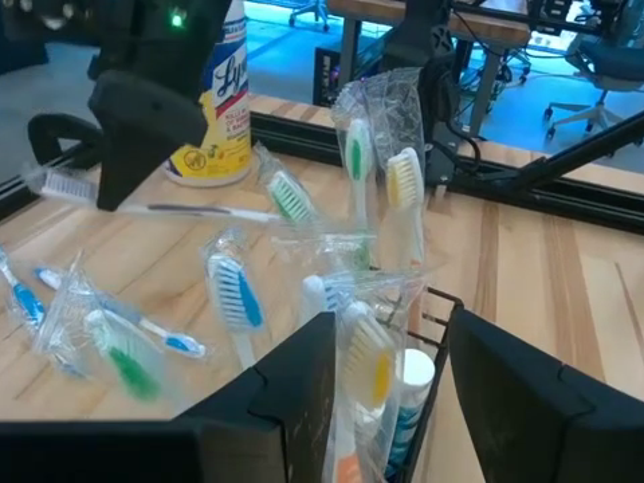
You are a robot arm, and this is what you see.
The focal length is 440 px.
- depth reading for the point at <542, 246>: 0.5 meters
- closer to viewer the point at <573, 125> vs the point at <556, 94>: the point at <573, 125>
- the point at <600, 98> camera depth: 3.1 meters
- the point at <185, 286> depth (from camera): 0.4 meters
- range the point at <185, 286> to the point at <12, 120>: 2.7 meters
